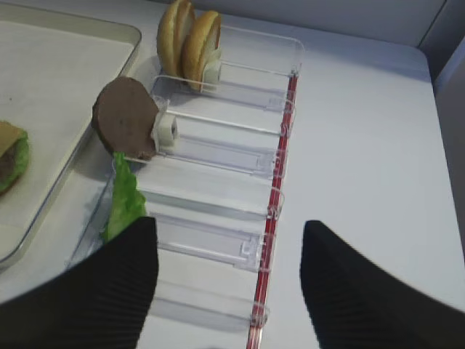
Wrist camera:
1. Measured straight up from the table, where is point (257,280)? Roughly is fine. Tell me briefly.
Its height is 0 cm.
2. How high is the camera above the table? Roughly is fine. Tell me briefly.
The camera is at 34 cm.
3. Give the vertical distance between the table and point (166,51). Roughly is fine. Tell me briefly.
It's 7 cm up.
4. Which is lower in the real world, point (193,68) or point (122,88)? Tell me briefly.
It's point (193,68).
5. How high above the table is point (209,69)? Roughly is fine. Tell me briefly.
Its height is 4 cm.
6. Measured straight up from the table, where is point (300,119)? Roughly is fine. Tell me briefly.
It's 0 cm up.
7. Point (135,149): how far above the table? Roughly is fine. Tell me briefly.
Its height is 4 cm.
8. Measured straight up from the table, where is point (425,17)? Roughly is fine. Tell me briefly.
It's 5 cm up.
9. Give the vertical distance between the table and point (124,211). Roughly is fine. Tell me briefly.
Its height is 8 cm.
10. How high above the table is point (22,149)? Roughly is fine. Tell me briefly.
It's 3 cm up.
